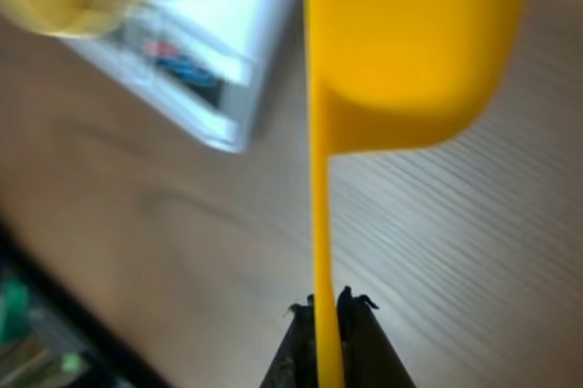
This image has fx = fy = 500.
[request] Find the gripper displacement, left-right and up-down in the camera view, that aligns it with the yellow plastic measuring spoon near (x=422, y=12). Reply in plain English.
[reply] In the plane at right angles to the fingers, the tool must move to align with the yellow plastic measuring spoon near (x=422, y=12) by 0.8 inches to the right and 2.3 inches up.
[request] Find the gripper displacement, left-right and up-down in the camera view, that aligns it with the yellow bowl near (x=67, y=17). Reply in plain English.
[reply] In the plane at right angles to the fingers, the tool must move to align with the yellow bowl near (x=67, y=17) by 4.4 inches to the left and 1.6 inches up.
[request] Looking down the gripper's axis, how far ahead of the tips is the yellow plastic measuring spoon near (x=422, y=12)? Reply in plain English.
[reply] Only counting the approach direction, the yellow plastic measuring spoon near (x=422, y=12) is forward of the fingertip plane by 1.2 inches.
